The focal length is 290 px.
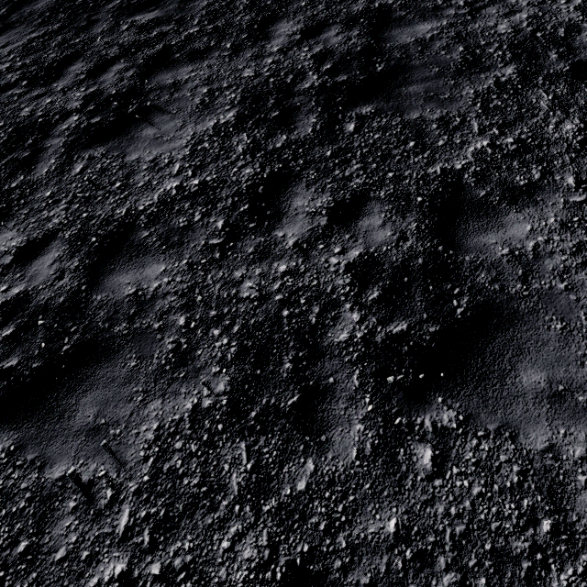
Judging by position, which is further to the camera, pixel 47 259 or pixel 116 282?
pixel 47 259

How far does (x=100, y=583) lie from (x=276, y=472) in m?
1.58

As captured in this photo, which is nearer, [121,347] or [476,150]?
[121,347]

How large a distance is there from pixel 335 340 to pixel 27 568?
3.19 meters

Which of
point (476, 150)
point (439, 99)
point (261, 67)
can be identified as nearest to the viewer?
point (476, 150)

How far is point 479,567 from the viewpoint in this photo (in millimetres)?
2100

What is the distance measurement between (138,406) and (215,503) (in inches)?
45.4

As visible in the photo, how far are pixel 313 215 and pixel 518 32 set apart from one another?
4.63 meters

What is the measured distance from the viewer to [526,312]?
111 inches

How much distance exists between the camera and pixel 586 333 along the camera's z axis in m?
2.68

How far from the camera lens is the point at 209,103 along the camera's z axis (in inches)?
189

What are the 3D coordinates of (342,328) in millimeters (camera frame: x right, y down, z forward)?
(495, 356, 2959)

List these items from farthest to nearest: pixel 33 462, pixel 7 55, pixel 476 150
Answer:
pixel 7 55 → pixel 476 150 → pixel 33 462

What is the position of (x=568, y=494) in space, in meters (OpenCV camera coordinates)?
(2.07, 1.52, 2.21)

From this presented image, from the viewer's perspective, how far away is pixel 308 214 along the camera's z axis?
11.9 feet

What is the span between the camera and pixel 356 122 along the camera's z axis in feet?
13.8

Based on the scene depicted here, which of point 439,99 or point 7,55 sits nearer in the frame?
point 439,99

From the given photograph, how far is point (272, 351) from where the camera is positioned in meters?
2.94

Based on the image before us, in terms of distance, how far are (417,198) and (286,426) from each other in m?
2.96

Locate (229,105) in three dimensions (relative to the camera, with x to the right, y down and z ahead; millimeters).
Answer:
(-1021, -3003, 4699)

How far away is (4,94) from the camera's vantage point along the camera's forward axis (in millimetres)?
5738

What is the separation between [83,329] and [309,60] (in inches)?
209

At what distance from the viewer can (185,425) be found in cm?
273
